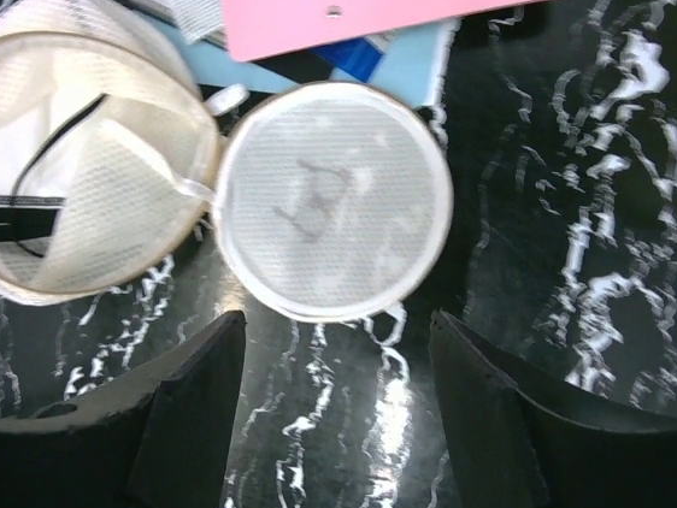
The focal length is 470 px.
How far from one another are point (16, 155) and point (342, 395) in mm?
250

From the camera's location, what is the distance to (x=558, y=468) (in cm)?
6.2

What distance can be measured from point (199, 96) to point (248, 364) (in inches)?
7.24

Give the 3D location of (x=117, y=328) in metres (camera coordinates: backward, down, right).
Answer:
(-0.347, 0.055, -0.164)

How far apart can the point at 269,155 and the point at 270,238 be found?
0.06 metres

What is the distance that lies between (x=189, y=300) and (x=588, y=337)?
0.894 ft

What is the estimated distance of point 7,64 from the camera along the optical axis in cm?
25.7

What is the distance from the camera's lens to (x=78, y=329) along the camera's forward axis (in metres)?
0.35

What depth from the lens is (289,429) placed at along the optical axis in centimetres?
33.1

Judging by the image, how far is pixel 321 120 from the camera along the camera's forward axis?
32.1 cm

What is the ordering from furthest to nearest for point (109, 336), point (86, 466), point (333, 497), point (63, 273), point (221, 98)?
1. point (109, 336)
2. point (333, 497)
3. point (221, 98)
4. point (63, 273)
5. point (86, 466)

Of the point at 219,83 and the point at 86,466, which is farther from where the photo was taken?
the point at 219,83

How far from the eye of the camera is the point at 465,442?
0.11 meters

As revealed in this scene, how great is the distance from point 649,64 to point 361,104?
7.19 inches

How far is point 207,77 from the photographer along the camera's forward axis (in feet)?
1.09

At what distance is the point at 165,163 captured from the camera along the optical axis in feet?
0.95

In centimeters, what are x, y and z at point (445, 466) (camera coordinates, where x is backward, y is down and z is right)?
(-31.6, 14.4, 7.2)

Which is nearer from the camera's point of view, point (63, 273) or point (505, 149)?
point (63, 273)

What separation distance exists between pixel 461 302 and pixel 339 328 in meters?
0.09

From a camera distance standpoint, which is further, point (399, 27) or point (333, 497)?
point (333, 497)

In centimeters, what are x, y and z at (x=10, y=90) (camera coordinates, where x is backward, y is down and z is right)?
(-26.1, -9.1, -18.2)

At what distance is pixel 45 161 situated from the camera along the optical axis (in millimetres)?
274

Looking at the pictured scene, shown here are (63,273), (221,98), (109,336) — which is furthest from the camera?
(109,336)
